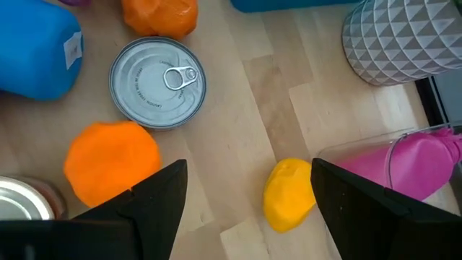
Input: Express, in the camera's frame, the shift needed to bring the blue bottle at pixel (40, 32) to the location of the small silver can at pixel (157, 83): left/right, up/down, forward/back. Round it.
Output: right 6 centimeters; down 2 centimeters; forward 6 centimeters
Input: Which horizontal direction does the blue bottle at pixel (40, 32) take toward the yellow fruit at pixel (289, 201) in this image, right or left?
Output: right
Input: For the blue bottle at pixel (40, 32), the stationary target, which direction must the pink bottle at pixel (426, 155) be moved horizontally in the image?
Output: left
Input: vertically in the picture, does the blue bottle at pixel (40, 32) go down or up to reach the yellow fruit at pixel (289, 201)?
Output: down
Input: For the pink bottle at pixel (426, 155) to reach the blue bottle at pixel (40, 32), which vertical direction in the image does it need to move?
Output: up
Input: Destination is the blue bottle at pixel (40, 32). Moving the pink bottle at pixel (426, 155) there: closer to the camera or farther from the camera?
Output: closer
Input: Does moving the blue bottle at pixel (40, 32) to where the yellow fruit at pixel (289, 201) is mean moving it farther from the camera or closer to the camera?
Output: farther
